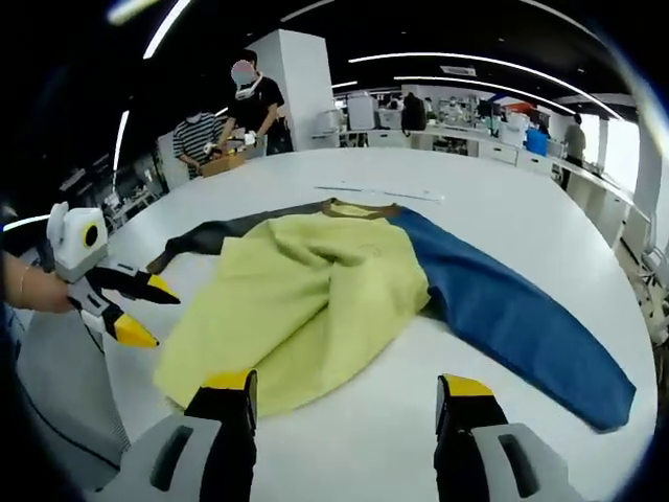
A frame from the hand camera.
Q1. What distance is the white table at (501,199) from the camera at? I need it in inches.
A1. 14

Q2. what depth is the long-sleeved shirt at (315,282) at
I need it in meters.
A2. 0.22

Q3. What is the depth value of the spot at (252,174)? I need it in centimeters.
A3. 79

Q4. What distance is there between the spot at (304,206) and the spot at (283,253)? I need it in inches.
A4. 7

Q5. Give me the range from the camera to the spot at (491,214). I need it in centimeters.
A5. 31

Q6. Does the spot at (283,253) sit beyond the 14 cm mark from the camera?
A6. yes

